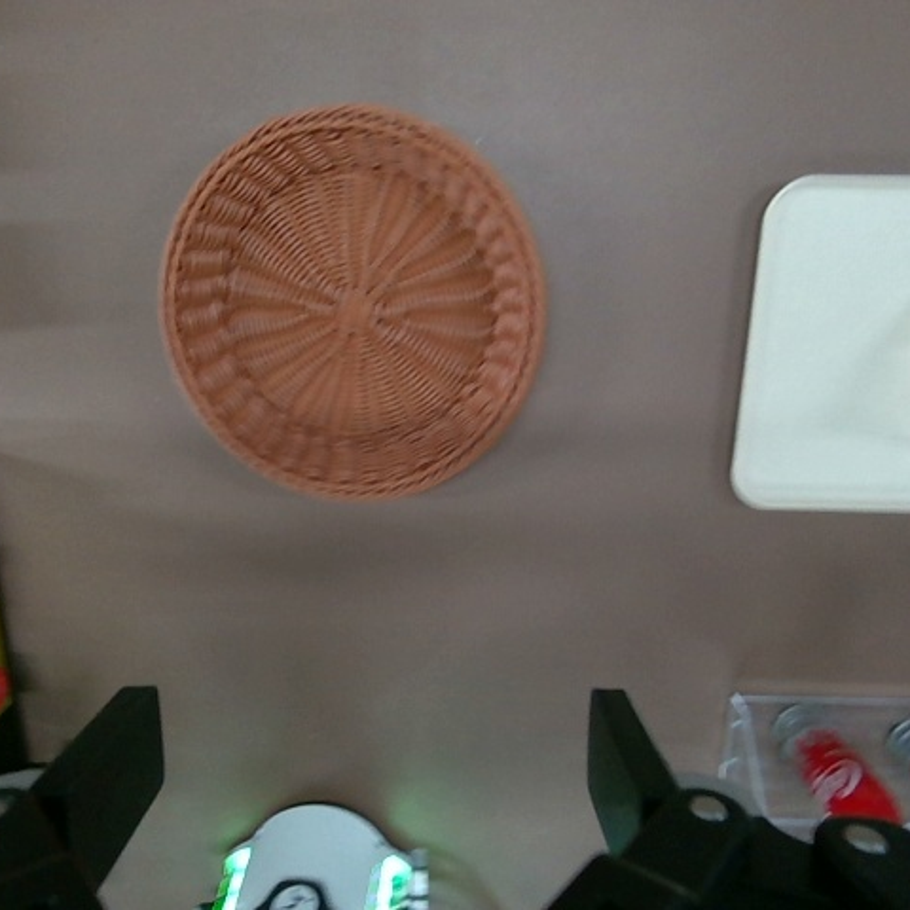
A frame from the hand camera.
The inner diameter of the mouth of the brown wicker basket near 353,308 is 276 millimeters.
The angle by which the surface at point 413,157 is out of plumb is 28°.
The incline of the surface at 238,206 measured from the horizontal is 53°.
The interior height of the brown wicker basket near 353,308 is 48 millimeters.
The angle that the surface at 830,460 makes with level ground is 0°.
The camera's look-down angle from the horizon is 75°.
